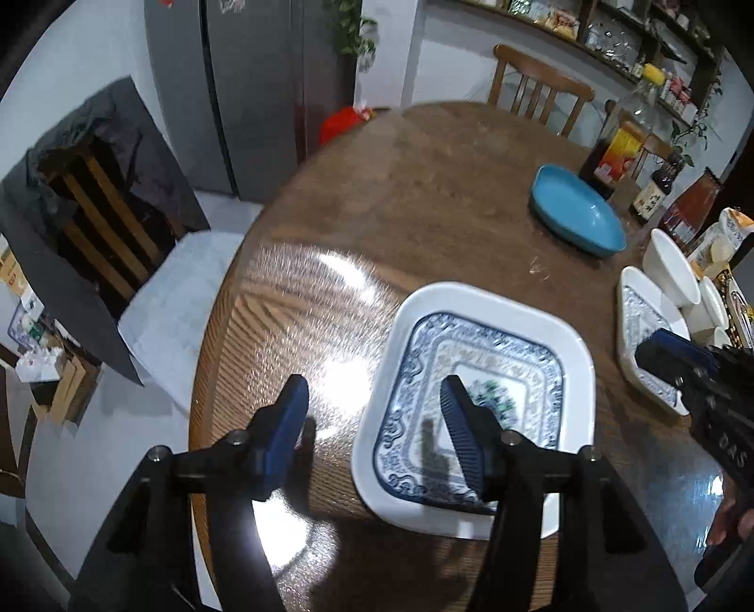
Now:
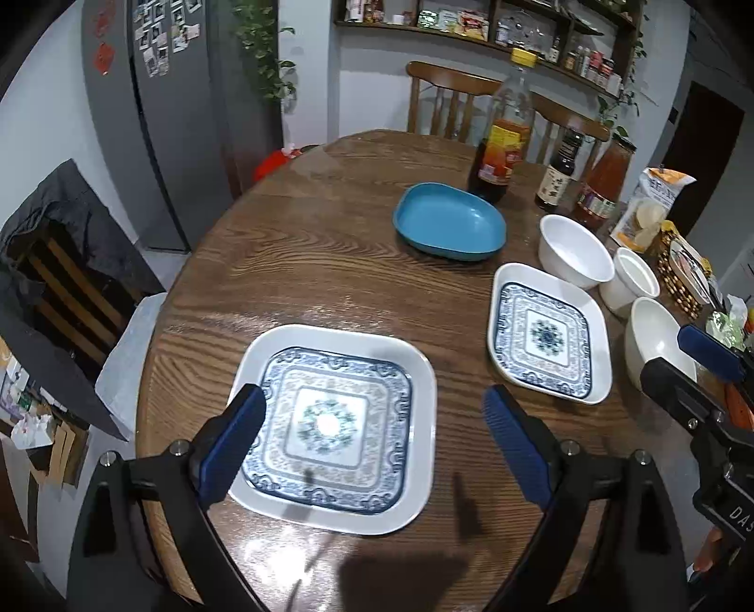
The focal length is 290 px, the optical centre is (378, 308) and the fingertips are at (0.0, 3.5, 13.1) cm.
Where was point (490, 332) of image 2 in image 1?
[619, 330]
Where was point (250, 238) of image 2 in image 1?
[360, 179]
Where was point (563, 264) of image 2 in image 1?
[669, 280]
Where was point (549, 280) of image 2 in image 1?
[654, 291]
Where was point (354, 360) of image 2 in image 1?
[512, 337]
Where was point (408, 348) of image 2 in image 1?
[568, 332]
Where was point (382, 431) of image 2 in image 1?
[539, 422]
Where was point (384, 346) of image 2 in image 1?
[544, 326]
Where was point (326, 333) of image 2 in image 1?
[487, 300]
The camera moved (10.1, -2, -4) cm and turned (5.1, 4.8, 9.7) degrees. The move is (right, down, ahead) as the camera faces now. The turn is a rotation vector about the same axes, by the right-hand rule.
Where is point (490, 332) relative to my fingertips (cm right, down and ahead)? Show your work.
In image 1: (619, 330)
Lens distortion: too large to triangulate
Estimated depth ≈ 24.0 cm
Right of the camera ≈ 9.8 cm
Down from the camera ≈ 2.1 cm
Offset = (right, down, depth) - fingertips = (9.8, 2.1, 24.0) - (0.0, 3.5, 13.1) = (9.8, -1.4, 10.9) cm
Between the fingers? no
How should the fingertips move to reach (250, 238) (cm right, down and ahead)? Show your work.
In image 1: (360, 179)
Lens distortion: too large to triangulate
Estimated depth ≈ 31.6 cm
Right of the camera ≈ -15.3 cm
Down from the camera ≈ -8.3 cm
Offset = (right, down, depth) - fingertips = (-15.3, -8.3, 31.6) - (0.0, 3.5, 13.1) = (-15.3, -11.8, 18.5) cm
Between the fingers? no
